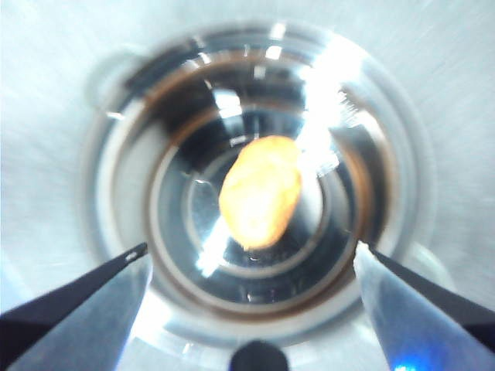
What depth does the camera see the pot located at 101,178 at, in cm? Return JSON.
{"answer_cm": 25.0}
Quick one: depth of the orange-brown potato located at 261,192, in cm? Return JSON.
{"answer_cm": 25.8}
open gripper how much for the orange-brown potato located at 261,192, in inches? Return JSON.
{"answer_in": 2.3}
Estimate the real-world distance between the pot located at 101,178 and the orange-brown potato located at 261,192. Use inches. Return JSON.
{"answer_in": 4.5}
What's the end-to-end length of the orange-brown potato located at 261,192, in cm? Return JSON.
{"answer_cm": 9.2}
